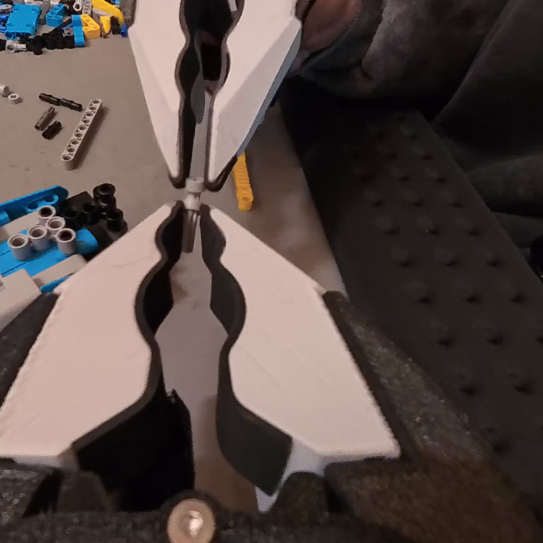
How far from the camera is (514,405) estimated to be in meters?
0.195

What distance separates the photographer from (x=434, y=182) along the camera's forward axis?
277mm

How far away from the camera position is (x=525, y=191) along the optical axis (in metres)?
0.256

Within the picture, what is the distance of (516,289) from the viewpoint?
0.234 metres

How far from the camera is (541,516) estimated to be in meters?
0.170

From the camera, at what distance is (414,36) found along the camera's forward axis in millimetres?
277

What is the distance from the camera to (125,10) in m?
0.152

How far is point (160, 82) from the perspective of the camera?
14.4 cm

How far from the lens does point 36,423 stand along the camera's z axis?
63 mm
